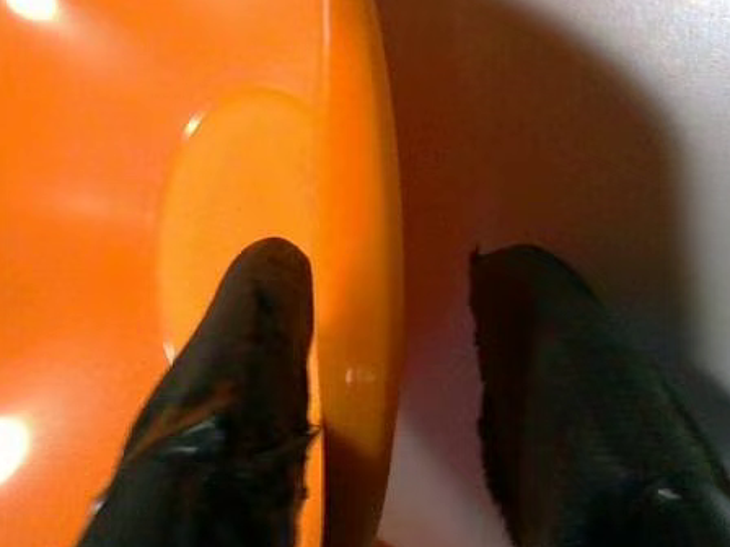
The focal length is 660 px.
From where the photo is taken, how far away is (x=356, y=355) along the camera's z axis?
0.237 ft

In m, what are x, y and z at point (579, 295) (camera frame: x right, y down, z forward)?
(0.027, 0.003, 0.084)

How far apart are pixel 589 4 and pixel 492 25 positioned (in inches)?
0.68

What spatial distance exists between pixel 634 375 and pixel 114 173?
0.165 m

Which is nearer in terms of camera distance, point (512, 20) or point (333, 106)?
point (333, 106)

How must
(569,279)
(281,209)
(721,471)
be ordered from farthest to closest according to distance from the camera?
(281,209)
(569,279)
(721,471)

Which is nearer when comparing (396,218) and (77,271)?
(396,218)

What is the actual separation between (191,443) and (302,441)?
1.3 centimetres

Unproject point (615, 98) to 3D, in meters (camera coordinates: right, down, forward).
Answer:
(0.037, -0.026, 0.097)

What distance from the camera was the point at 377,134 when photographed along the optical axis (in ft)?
0.228

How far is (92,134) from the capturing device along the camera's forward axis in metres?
0.189

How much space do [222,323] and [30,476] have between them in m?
0.155

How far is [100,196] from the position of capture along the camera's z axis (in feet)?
0.645

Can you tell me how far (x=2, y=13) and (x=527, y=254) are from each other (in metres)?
0.172

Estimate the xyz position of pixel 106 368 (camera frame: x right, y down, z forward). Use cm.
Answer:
(-7.9, 2.9, 20.3)

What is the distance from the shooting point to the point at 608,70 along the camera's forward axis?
0.098 metres

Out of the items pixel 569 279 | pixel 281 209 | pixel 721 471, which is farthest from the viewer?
pixel 281 209

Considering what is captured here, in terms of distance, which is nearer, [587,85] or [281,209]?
[587,85]

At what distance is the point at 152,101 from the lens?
0.181 metres

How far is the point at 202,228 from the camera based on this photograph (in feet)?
0.607

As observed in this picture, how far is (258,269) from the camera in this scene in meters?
0.082

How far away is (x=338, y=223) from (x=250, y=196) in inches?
3.98

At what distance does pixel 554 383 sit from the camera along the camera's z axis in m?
0.072
